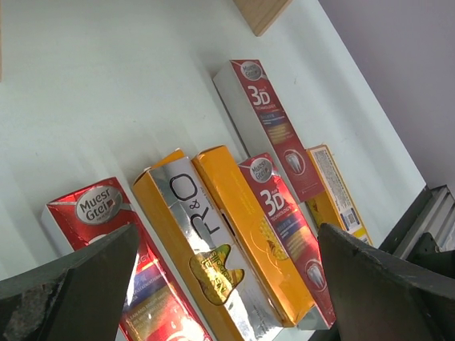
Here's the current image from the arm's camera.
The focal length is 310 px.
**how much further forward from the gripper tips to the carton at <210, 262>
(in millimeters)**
47 millimeters

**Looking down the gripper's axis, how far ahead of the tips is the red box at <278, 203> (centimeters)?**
13.3 centimeters

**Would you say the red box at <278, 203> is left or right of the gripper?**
right

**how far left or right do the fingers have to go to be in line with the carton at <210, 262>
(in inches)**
left 0.6 inches

